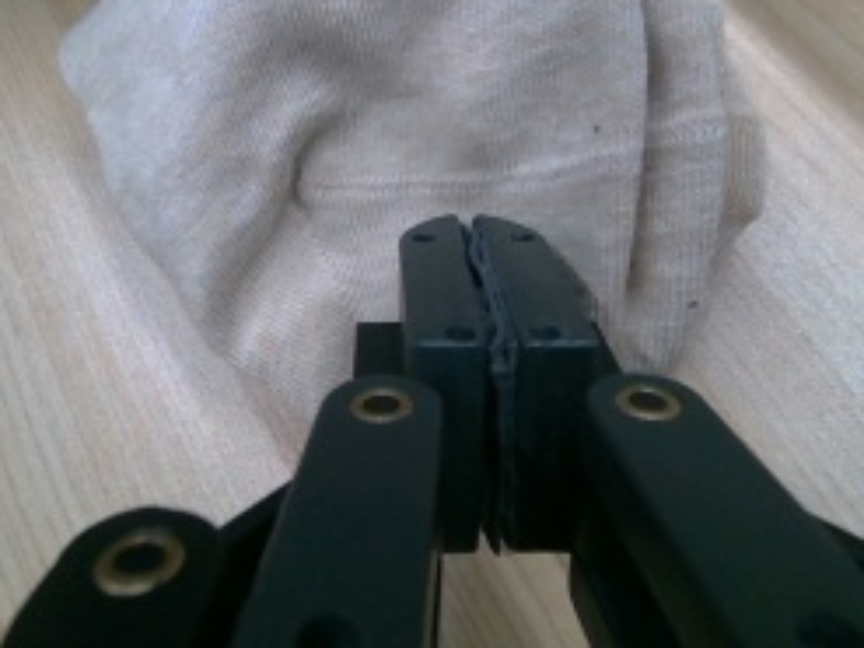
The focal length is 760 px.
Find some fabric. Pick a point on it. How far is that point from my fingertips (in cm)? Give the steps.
Where the fingertips would meet: at (461, 271), depth ≈ 11.2 cm
Fabric: at (404, 43), depth ≈ 9.1 cm
Forward = object depth - fingertip depth = 9.1 - 11.2 = -2.1 cm
Right of the fingertips ≈ -0.8 cm
Down from the fingertips ≈ -2.8 cm
Total distance = sqrt(forward^2 + right^2 + down^2) = sqrt((-2.1)^2 + (-0.8)^2 + (-2.8)^2) = 3.6 cm
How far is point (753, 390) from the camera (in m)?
0.109
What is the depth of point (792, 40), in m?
0.128
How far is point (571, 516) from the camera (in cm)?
6.8
